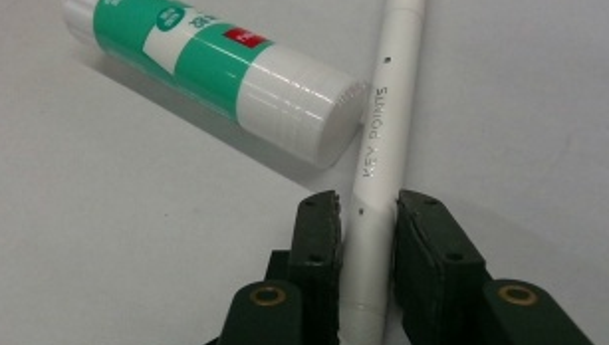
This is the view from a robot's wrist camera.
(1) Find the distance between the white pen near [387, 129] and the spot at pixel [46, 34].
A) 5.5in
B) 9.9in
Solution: A)
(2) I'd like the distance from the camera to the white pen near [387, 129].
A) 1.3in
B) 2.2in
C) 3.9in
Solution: C)
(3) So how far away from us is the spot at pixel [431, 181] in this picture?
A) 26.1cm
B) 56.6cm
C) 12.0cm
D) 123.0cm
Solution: C)
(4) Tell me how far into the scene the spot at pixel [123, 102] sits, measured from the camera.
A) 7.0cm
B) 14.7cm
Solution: B)
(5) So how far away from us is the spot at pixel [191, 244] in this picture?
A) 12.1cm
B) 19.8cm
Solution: A)
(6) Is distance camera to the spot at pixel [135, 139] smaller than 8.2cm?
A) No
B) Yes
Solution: A)
